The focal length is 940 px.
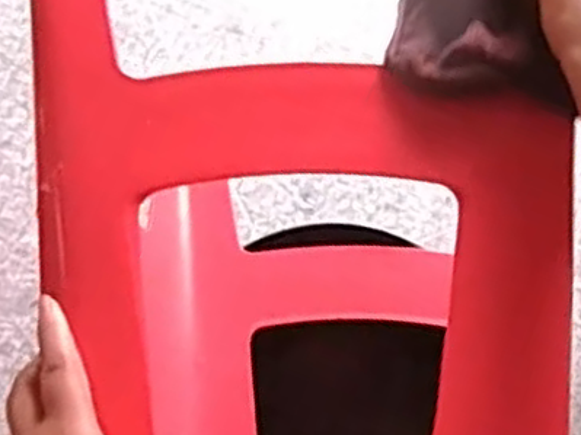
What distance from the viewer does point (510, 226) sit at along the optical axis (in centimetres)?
50.7

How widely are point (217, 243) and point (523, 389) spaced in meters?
0.417

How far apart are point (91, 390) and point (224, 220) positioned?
376 mm

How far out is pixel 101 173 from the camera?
21.60 inches

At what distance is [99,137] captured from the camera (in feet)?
1.812

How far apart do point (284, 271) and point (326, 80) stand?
13.20 inches

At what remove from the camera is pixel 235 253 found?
859mm

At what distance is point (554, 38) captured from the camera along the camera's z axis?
484mm

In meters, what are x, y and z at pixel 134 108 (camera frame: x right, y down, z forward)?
(-0.088, -0.063, 0.551)

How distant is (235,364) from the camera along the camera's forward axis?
811 millimetres

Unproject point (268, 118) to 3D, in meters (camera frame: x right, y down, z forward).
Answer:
(-0.012, -0.057, 0.546)

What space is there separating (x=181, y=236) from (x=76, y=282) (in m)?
0.312

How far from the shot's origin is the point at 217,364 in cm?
81.1

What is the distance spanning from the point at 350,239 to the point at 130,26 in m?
0.690

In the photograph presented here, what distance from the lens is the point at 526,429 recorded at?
1.611ft

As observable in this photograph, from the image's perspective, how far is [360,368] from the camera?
1080 mm

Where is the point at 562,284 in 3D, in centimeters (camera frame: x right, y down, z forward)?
(15.5, 3.8, 52.0)

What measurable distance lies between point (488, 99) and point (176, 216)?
0.409 meters
